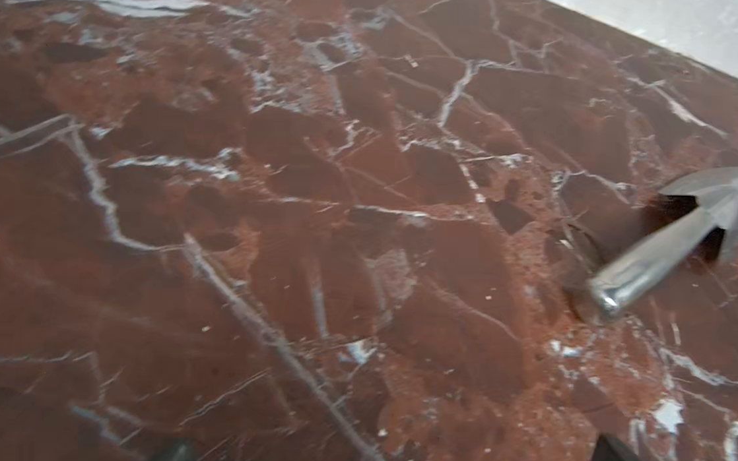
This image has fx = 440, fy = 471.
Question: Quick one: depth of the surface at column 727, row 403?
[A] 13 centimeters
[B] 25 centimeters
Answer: B

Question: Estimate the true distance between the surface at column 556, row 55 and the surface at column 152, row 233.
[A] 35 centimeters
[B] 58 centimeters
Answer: A

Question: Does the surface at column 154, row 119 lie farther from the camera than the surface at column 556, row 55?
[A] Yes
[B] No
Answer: B

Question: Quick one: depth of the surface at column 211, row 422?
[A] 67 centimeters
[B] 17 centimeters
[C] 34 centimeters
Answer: B

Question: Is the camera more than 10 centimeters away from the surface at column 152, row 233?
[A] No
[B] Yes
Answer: B

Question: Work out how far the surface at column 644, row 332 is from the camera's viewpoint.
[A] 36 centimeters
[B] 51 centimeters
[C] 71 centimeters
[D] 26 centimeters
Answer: D

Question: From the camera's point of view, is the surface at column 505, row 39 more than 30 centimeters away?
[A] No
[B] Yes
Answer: B

